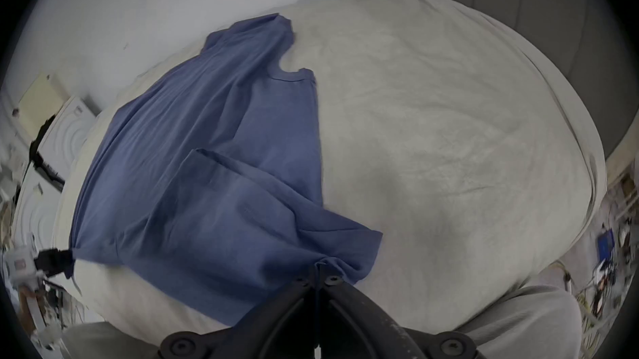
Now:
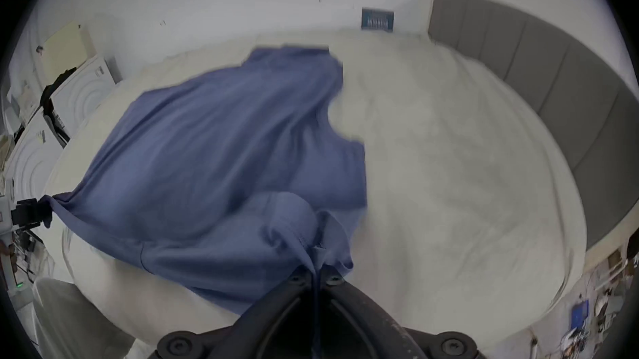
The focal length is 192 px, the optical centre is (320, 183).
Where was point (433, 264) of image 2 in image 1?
[422, 175]
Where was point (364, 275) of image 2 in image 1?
[330, 200]
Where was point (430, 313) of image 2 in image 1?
[434, 240]
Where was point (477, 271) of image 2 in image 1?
[485, 178]
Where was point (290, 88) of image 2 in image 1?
[242, 54]
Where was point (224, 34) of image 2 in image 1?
[187, 39]
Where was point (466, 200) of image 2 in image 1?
[447, 104]
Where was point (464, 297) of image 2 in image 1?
[477, 214]
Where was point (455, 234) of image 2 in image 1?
[443, 138]
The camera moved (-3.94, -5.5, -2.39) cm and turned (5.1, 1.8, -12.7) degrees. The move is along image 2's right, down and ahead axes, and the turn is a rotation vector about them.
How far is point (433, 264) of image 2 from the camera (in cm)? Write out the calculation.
In image 1: (422, 175)
Lens distortion: too large to triangulate
Depth by eye ≈ 15.0 cm
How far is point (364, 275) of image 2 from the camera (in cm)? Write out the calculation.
In image 1: (330, 200)
Lens distortion: too large to triangulate
Depth by eye ≈ 15.0 cm
